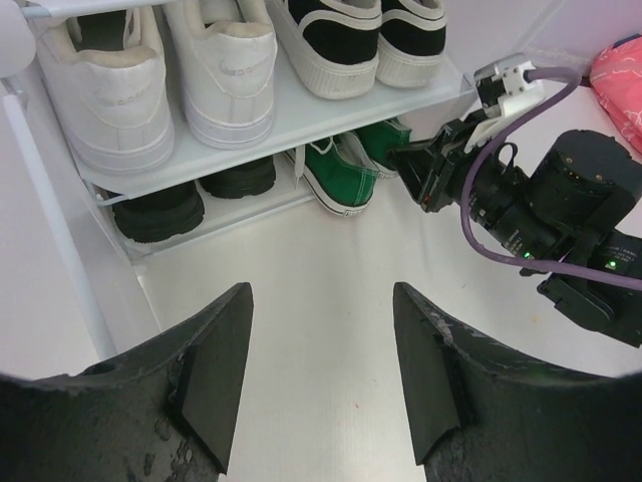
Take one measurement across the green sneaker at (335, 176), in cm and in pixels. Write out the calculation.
True size ≈ 6.8 cm
Endpoints: (317, 196), (354, 156)
Size in the image = √((354 − 317)² + (196 − 156)²) = 54 px
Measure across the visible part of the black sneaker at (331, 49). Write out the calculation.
True size ≈ 8.3 cm
Endpoints: (286, 49), (376, 49)
Size in the image = 376 − 286 = 90 px
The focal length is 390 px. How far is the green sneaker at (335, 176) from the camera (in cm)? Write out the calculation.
Depth = focal length × true size / size in the image = 390 × 6.8 / 54 = 49.1 cm
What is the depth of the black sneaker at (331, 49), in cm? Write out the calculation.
Depth = focal length × true size / size in the image = 390 × 8.3 / 90 = 36.0 cm
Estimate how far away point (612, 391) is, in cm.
4.0
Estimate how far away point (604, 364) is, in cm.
53.3
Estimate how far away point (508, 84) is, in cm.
31.3
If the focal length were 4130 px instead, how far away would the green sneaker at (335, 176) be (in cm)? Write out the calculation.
Depth = focal length × true size / size in the image = 4130 × 6.8 / 54 = 520.1 cm
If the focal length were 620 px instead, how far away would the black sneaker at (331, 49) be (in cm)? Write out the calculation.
Depth = focal length × true size / size in the image = 620 × 8.3 / 90 = 57.2 cm
